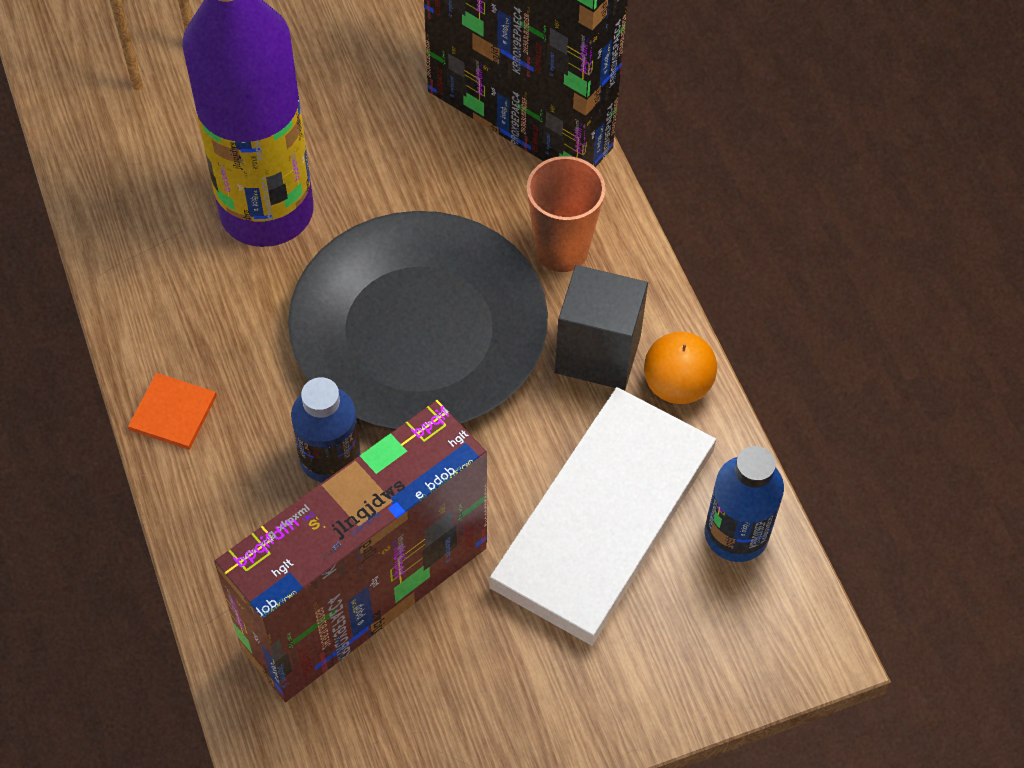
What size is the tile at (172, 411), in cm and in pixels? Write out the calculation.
Actual size ≈ 5.7 cm
Edge pixels: (142, 401), (203, 421)
Size in pixels = sqrt((203 - 142)^2 + (421 - 401)^2) = 64 px
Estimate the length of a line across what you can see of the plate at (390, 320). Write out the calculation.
Actual size ≈ 22.7 cm
Edge pixels: (289, 330), (546, 307)
Size in pixels = sqrt((546 - 289)^2 + (330 - 307)^2) = 258 px
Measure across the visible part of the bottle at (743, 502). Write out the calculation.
Actual size ≈ 5.3 cm
Edge pixels: (712, 494), (777, 512)
Size in pixels = sqrt((777 - 712)^2 + (512 - 494)^2) = 67 px
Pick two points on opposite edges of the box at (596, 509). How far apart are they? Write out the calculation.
Actual size ≈ 10.0 cm
Edge pixels: (553, 482), (654, 545)
Size in pixels = sqrt((654 - 553)^2 + (545 - 482)^2) = 119 px
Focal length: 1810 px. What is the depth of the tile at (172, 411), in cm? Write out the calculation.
Depth = focal length * actual size / size in pixels = 1810 * 5.7 / 64 = 161.2 cm
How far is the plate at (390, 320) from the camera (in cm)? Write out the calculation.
Depth = focal length * actual size / size in pixels = 1810 * 22.7 / 258 = 159.3 cm
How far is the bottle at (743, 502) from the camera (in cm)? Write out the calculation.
Depth = focal length * actual size / size in pixels = 1810 * 5.3 / 67 = 143.2 cm
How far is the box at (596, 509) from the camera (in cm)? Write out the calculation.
Depth = focal length * actual size / size in pixels = 1810 * 10.0 / 119 = 152.1 cm
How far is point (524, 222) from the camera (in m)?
1.674
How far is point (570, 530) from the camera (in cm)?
148.9
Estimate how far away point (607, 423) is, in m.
1.541
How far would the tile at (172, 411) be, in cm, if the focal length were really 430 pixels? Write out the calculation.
Depth = focal length * actual size / size in pixels = 430 * 5.7 / 64 = 38.3 cm
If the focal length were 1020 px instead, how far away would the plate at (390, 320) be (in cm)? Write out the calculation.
Depth = focal length * actual size / size in pixels = 1020 * 22.7 / 258 = 89.7 cm
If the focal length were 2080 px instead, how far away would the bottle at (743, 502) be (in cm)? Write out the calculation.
Depth = focal length * actual size / size in pixels = 2080 * 5.3 / 67 = 164.5 cm
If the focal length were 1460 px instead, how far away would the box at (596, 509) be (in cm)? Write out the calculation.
Depth = focal length * actual size / size in pixels = 1460 * 10.0 / 119 = 122.7 cm
